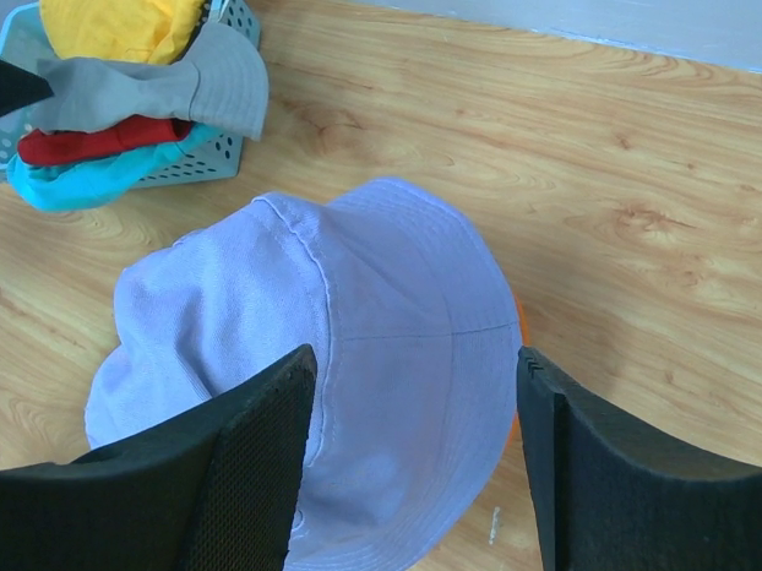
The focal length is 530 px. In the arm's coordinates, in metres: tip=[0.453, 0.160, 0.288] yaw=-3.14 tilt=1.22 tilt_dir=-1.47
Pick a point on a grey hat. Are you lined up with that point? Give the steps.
Grey hat: pixel (211, 91)
Going straight down, the gripper lands at: (496, 413)
Offset right in the image ≈ -0.206 m
Offset up in the image ≈ 0.241 m
Image right, in the arm's axes = (cos(yaw), sin(yaw)) = (cos(-3.14), sin(-3.14)) = (-1.000, -0.002)
Image up, in the arm's axes = (-sin(yaw), cos(yaw)) = (0.002, -1.000)
Move = offset right × image right + offset up × image up = -0.206 × (-1.000, -0.002) + 0.241 × (0.002, -1.000) = (0.206, -0.241) m
New position = tip + move = (0.453, 0.160) + (0.206, -0.241) = (0.659, -0.081) m
Length of the move = √(0.206² + (-0.241)²) = 0.317 m
Lined up (within 0.02 m)? 0.317 ≥ 0.02, so no
